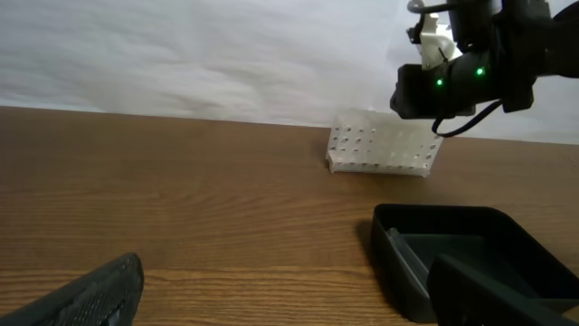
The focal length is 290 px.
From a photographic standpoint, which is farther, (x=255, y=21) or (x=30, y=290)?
(x=255, y=21)

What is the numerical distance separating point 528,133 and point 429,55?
1.884 ft

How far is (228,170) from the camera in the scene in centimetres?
46.0

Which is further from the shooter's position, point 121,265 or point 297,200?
point 297,200

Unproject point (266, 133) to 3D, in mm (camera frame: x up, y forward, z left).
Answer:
(61, 594, 36)

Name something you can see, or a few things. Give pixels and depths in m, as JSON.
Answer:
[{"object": "white rack", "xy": [384, 144], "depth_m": 0.485}]

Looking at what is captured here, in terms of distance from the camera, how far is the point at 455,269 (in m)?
0.083

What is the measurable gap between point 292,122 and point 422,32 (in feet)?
1.081

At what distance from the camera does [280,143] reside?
1.851 feet

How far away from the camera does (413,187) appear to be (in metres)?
0.484

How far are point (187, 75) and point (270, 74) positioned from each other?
16.2 centimetres

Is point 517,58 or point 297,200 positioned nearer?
point 517,58

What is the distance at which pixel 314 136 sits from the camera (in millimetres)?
612

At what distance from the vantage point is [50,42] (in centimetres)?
51.9

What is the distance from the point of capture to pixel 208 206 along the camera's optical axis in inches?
15.05

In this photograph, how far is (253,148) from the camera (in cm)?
53.3

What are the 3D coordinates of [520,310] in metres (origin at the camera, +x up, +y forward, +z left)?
(-0.032, 0.063, -0.052)

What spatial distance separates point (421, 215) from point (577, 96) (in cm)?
65.1
